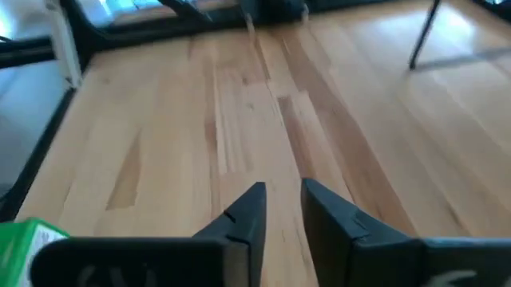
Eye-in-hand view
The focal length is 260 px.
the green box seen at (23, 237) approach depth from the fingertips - 1.2 centimetres
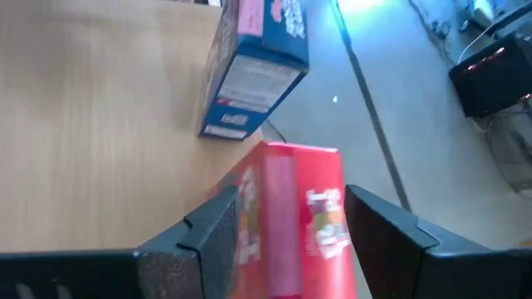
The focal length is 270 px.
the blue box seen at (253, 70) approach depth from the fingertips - 5.9 centimetres
